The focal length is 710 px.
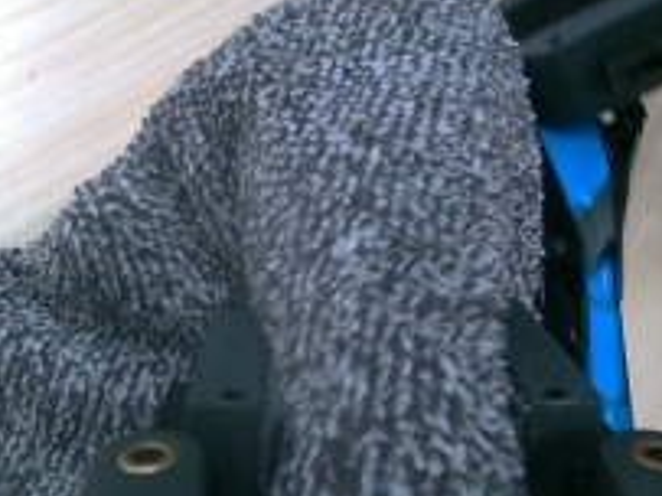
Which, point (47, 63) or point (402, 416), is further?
point (47, 63)

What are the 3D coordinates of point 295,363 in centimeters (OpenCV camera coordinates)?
(-0.4, 1.2, 7.2)

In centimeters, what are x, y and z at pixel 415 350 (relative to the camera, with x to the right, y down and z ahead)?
(0.8, 1.0, 6.7)

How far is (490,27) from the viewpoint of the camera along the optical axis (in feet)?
0.34

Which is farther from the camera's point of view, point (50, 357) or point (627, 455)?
point (50, 357)

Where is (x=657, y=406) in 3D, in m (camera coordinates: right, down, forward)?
(0.076, 0.037, 0.167)

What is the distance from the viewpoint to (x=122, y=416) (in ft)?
0.32

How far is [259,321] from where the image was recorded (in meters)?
0.08

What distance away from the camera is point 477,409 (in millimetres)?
65

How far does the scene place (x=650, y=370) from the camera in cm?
17.3

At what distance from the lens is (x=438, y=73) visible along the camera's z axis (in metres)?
0.09

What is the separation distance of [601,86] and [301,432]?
132mm

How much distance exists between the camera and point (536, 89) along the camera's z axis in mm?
170

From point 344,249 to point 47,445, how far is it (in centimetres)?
5.5

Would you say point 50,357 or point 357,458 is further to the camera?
point 50,357

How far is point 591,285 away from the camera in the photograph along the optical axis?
0.478 ft

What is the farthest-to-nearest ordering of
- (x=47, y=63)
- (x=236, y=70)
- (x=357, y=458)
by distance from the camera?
(x=47, y=63) → (x=236, y=70) → (x=357, y=458)

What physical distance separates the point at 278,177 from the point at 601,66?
109mm

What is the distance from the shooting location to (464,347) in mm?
69

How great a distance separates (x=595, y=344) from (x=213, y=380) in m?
0.09

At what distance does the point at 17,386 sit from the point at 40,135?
10.1 centimetres

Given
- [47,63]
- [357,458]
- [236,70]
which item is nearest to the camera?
[357,458]
